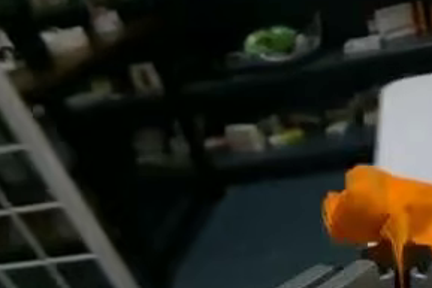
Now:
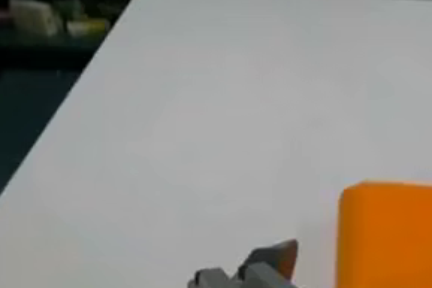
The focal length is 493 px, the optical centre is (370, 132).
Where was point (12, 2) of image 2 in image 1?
[227, 129]
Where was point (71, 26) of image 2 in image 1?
[272, 139]
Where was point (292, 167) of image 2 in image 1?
out of view
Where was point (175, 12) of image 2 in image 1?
[422, 99]
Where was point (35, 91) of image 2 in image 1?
[253, 201]
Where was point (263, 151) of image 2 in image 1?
out of view
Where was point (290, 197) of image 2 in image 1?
out of view
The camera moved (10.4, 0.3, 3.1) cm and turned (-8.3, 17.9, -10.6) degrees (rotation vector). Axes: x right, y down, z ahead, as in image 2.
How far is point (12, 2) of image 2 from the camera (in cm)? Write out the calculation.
Same point in image 1: (227, 129)
Lens distortion: too large to triangulate
Depth by eye ≈ 168.2 cm
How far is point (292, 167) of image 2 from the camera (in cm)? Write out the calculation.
Same point in image 1: out of view, so can't triangulate
Depth by eye ≈ 35.1 cm
